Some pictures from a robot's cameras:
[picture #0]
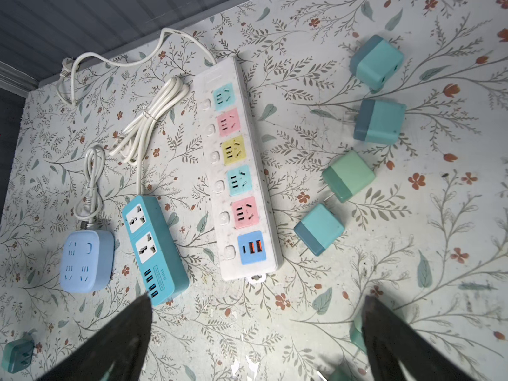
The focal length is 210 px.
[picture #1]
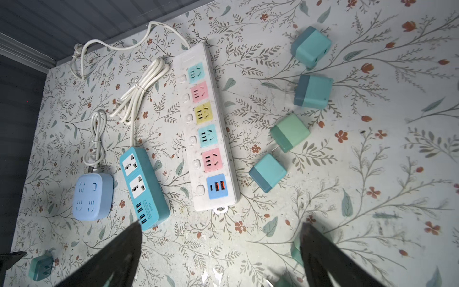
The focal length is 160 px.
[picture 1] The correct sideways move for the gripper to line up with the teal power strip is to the left.
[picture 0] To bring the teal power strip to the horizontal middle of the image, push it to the right.
